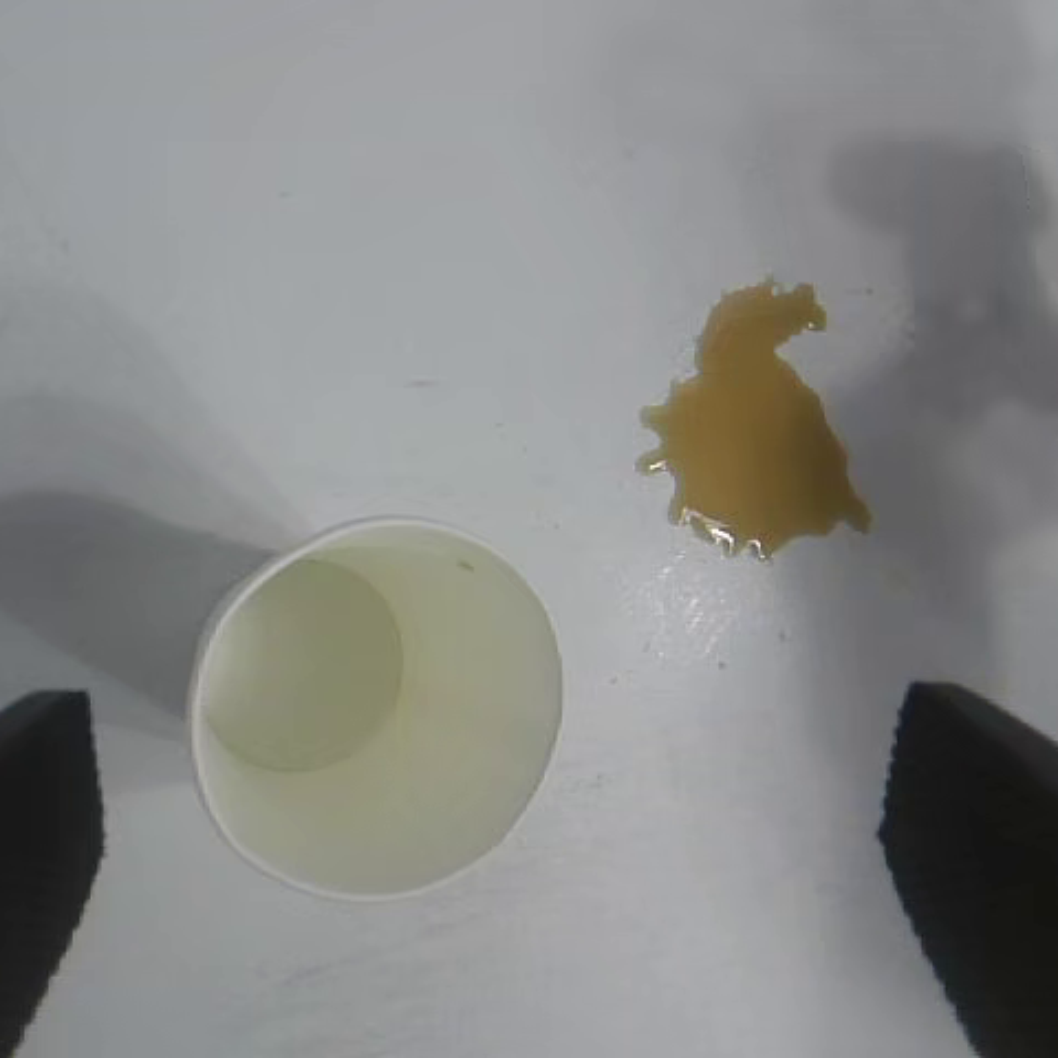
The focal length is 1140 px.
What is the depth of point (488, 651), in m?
0.250
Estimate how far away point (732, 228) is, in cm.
32.2
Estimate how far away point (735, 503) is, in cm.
32.0
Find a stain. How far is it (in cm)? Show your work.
Location: (752, 457)
Edges: (714, 308), (769, 554)
Span in pixels = sqrt((769 - 714)^2 + (554 - 308)^2) = 252 px
Physical span: about 7.1 cm
Distance = focal length * physical span / span in pixels = 1140 * 7.1 / 252 = 32.1 cm
